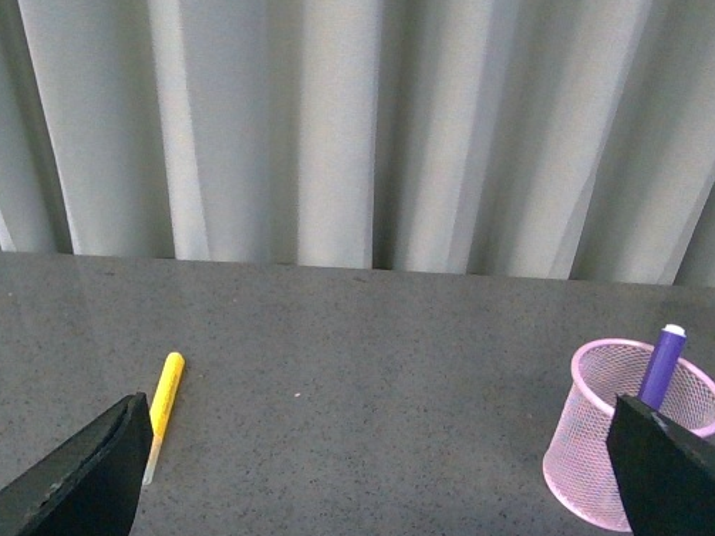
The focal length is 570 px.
Figure out whether the spot at pixel column 673, row 479 or the spot at pixel column 326, row 128 is nearer the camera.

The spot at pixel column 673, row 479, by the look of it.

Figure out whether the spot at pixel column 346, row 461 or the spot at pixel column 354, row 199 is nearer the camera.

The spot at pixel column 346, row 461, by the look of it.

Figure out whether the spot at pixel column 563, row 347 or the spot at pixel column 498, row 523 is nearer the camera.

The spot at pixel column 498, row 523, by the look of it.

Depth of the spot at pixel column 51, row 137 from the viewer?

Its depth is about 568 millimetres.

In the actual world, the spot at pixel column 673, row 479 is how far from the spot at pixel column 498, row 523?

Around 324 millimetres, point to point.

